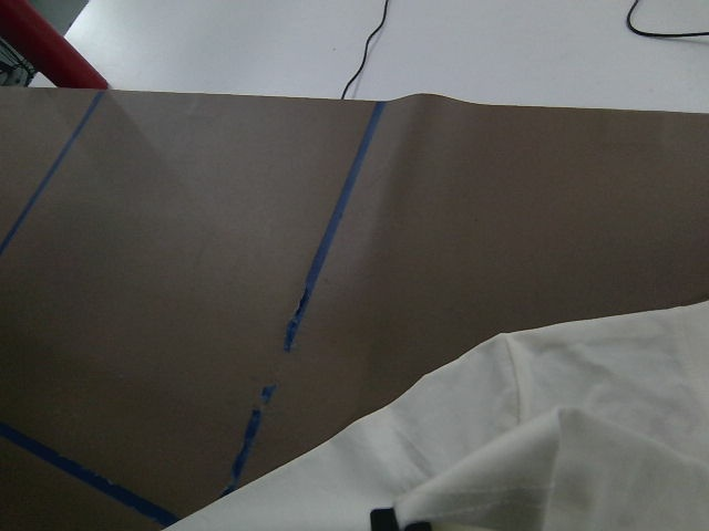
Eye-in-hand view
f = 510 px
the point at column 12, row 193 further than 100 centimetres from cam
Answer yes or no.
no
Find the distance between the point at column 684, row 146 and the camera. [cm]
Depth: 37.5 centimetres.
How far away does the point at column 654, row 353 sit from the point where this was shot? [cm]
Looks like 32.1 centimetres.
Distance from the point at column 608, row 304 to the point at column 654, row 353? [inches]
Around 1.6 inches, point to point.
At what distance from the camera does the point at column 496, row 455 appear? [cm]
Estimated at 22.8 centimetres.
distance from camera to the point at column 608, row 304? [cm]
34.3 centimetres or so.
